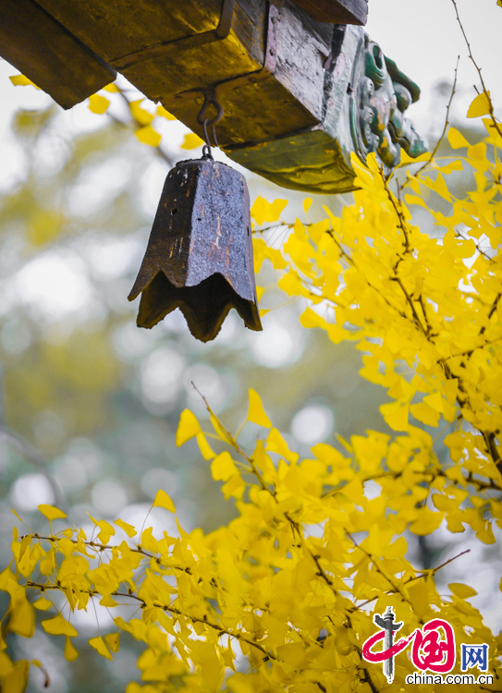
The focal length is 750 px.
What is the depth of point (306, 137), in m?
0.885
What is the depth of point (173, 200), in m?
0.836
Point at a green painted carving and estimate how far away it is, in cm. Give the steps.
Pixel: (343, 122)
Endpoints: (276, 183), (400, 72)
Apparent size = √((400 − 276)² + (183 − 72)²) = 166 px
Actual size ≈ 21.3 cm
Depth = focal length × actual size / apparent size = 750 × 21.3 / 166 = 96.2 cm
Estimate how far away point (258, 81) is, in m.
0.811
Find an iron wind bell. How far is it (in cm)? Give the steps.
Pixel: (201, 246)
Endpoints: (193, 334), (214, 98)
Apparent size = √((214 − 193)² + (334 − 98)²) = 237 px
Actual size ≈ 26.6 cm
Depth = focal length × actual size / apparent size = 750 × 26.6 / 237 = 84.2 cm
